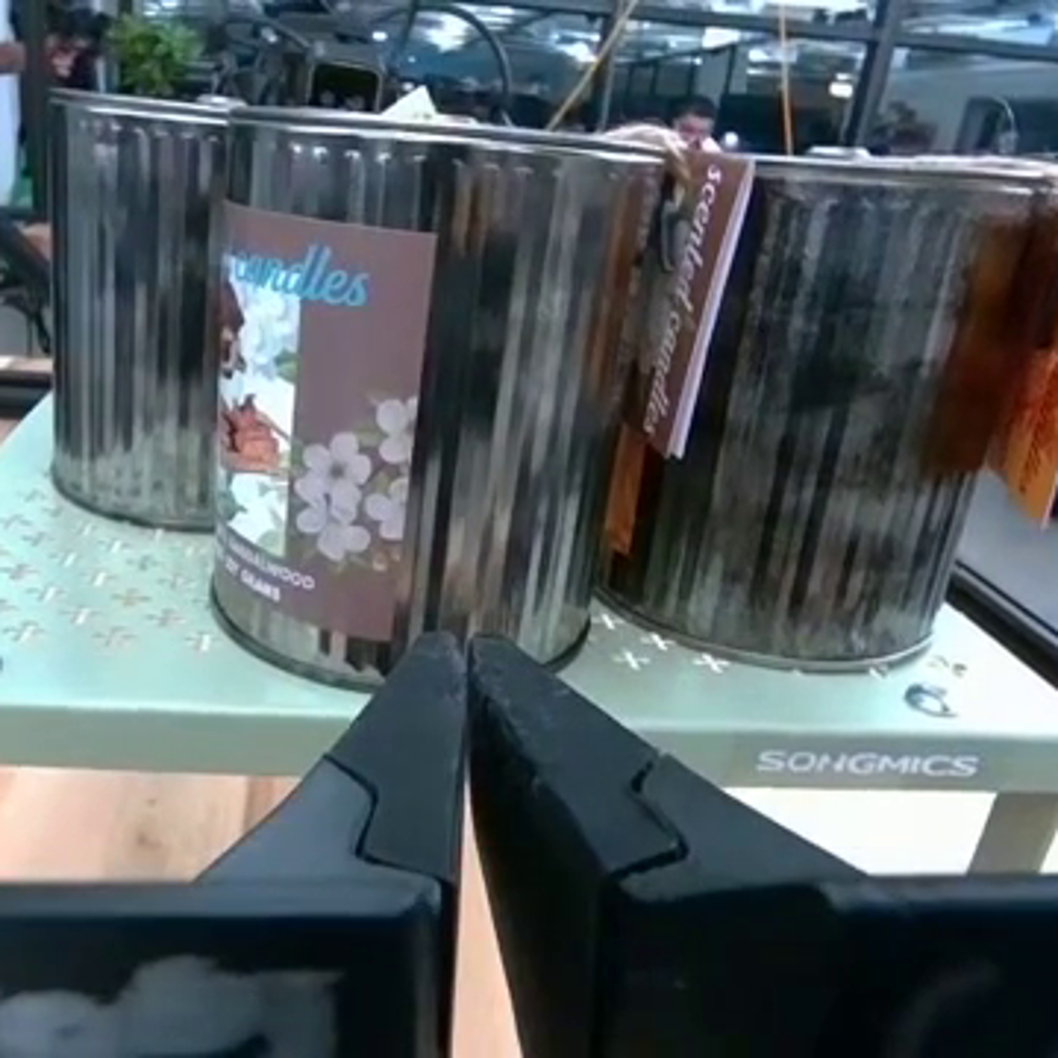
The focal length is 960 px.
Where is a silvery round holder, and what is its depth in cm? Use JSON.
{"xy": [139, 148], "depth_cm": 20.1}
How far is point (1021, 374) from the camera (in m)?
0.189
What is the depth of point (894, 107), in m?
4.587
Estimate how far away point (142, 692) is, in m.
0.192
